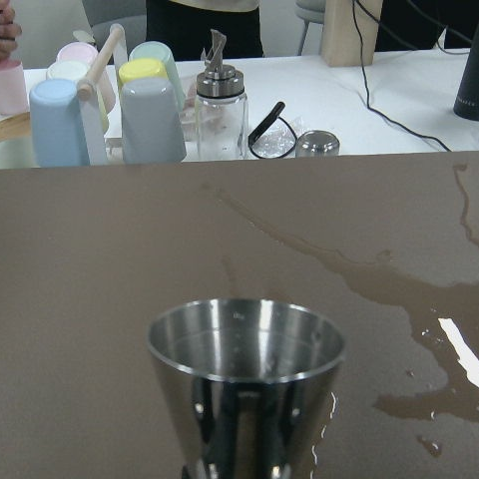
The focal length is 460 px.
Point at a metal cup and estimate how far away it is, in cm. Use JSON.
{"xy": [247, 383], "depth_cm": 16.3}
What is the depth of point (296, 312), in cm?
22.6
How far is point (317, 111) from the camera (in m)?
0.821
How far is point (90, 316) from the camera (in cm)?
30.8
